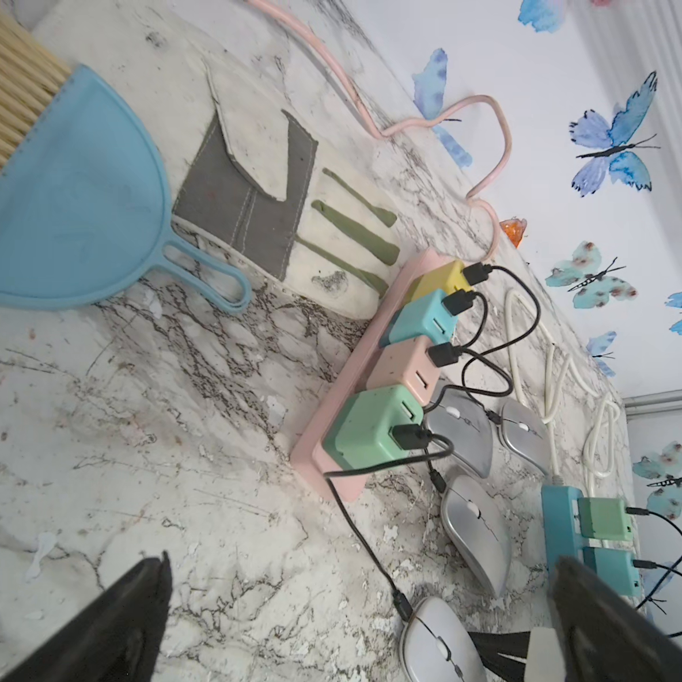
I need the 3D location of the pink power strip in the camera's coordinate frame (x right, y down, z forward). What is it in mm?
-11, 26, 257
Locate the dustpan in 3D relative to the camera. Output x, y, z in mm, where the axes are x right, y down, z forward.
-133, -63, 174
